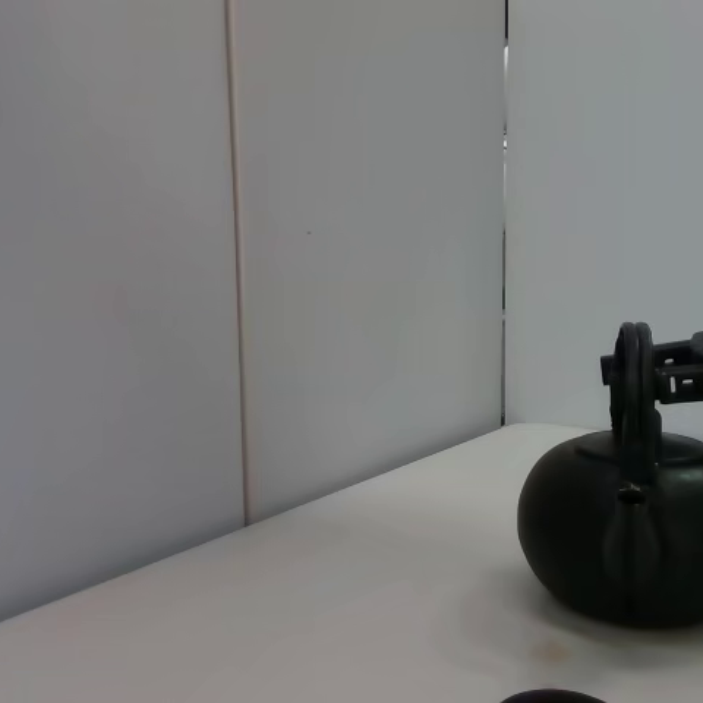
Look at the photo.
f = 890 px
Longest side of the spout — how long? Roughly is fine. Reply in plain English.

Roughly 5 cm at its longest.

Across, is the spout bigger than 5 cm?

no

